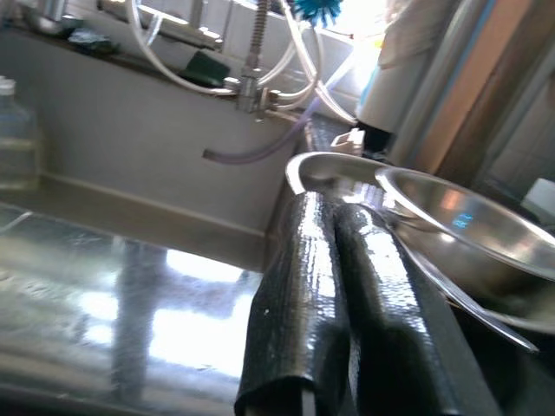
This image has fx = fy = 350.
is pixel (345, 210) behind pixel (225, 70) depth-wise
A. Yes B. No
B
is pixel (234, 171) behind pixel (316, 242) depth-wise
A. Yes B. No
A
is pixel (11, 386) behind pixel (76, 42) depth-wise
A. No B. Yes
A
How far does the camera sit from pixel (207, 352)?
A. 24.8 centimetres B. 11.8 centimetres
B
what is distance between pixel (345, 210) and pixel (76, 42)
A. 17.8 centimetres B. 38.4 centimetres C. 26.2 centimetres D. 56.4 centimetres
D
